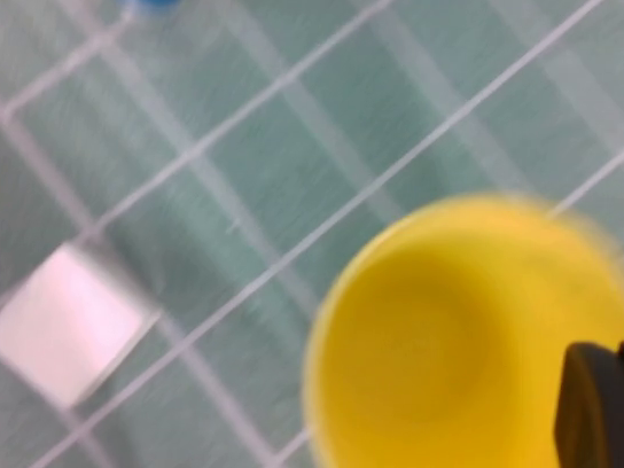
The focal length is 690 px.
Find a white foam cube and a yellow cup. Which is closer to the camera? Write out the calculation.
White foam cube: at (79, 313), depth ~ 22.4 cm
Yellow cup: at (446, 325), depth ~ 26.3 cm
Comparison: 22.4 < 26.3
Closer: white foam cube
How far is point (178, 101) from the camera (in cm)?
27.2
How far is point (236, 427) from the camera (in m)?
0.262
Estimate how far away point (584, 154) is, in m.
0.291
